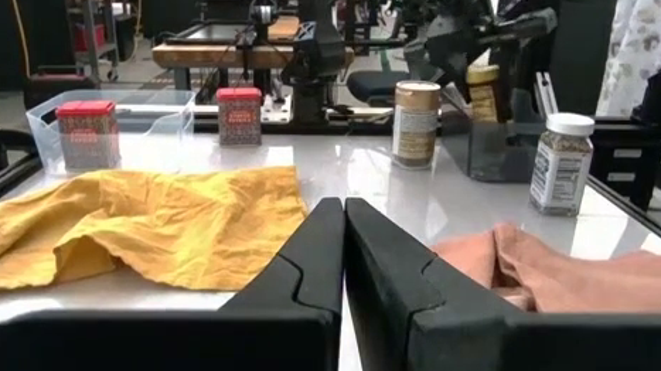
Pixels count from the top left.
How far is the mustard cloth at (196,228) from the white-lidded jar at (564,146)? A rough figure will do. Use a full sentence.
=> The vector from the mustard cloth at (196,228) to the white-lidded jar at (564,146) has a length of 39 centimetres.
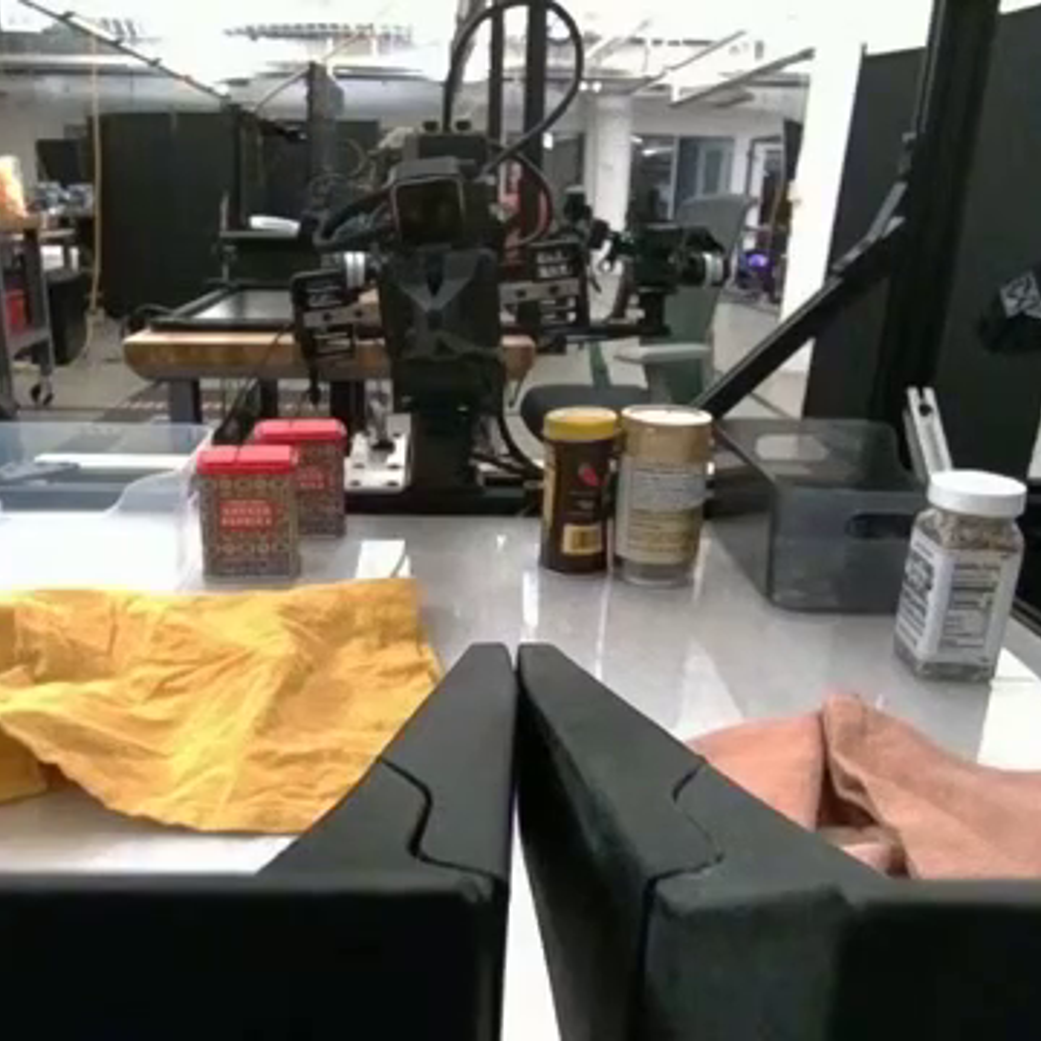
How far is the white-lidded jar at (964,536) from the mustard cloth at (212,707)? A rough figure will do. Use a full sentence.
=> The vector from the white-lidded jar at (964,536) to the mustard cloth at (212,707) has a length of 39 centimetres.
